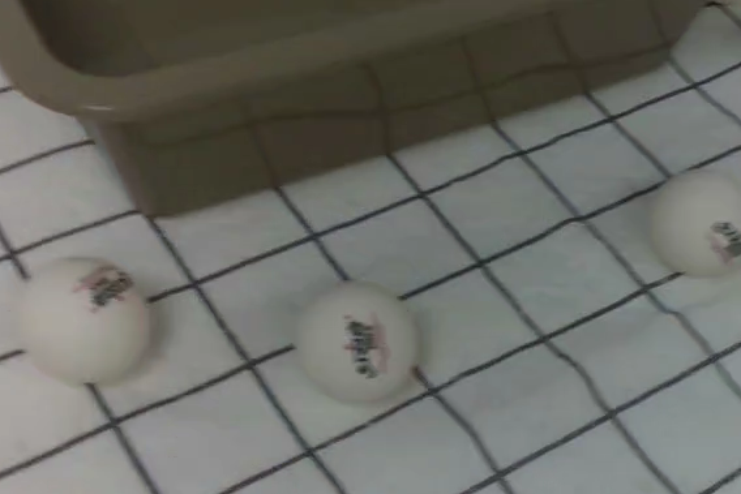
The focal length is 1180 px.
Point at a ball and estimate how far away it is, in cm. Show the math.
Location: (81, 312)
Endpoints: (84, 258), (84, 382)
Size in the image = 382 - 258 = 124 px
True size ≈ 3.9 cm
Depth = focal length · true size / size in the image = 1180 · 3.9 / 124 = 37.1 cm
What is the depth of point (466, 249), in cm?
44.5
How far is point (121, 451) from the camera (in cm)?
37.3
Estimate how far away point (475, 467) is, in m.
0.387
